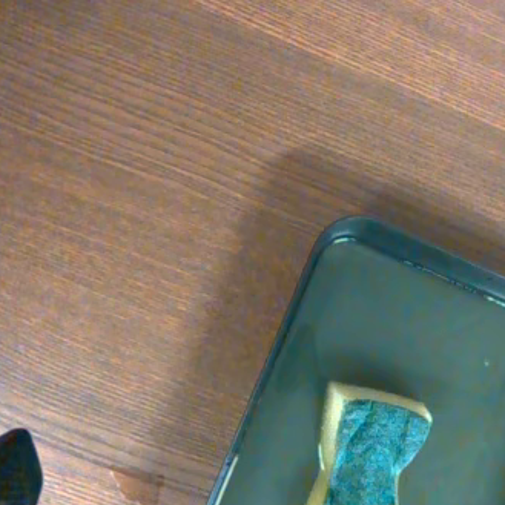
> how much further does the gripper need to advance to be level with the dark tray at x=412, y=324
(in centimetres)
18.1 centimetres
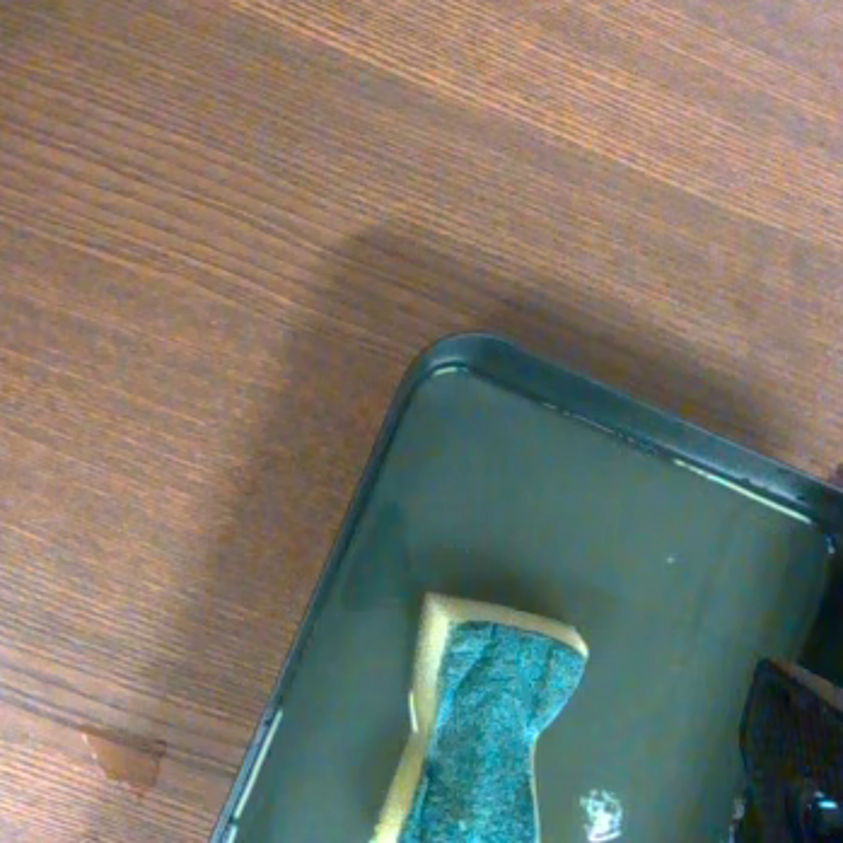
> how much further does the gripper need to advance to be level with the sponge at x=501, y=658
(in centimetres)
13.0 centimetres
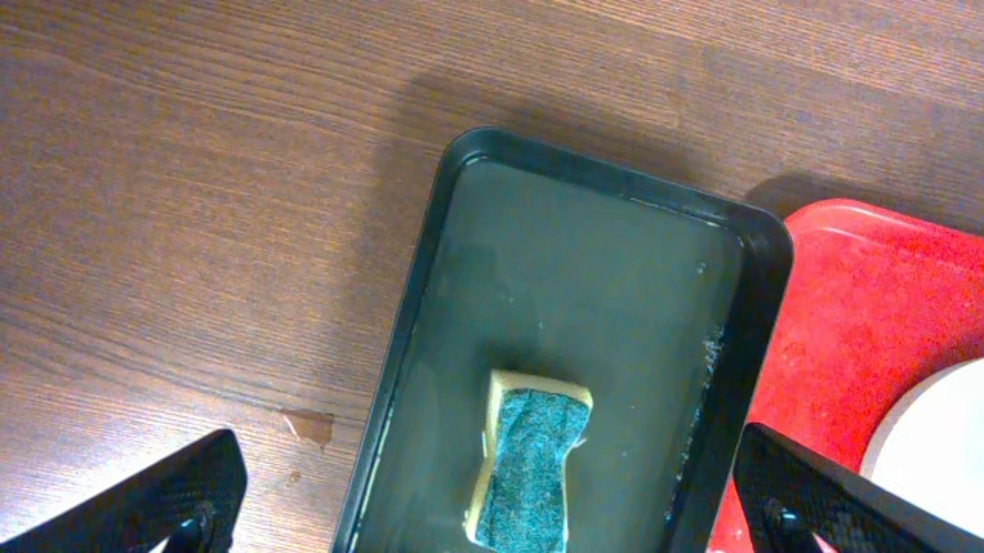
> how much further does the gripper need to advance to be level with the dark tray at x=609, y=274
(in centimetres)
19.2 centimetres
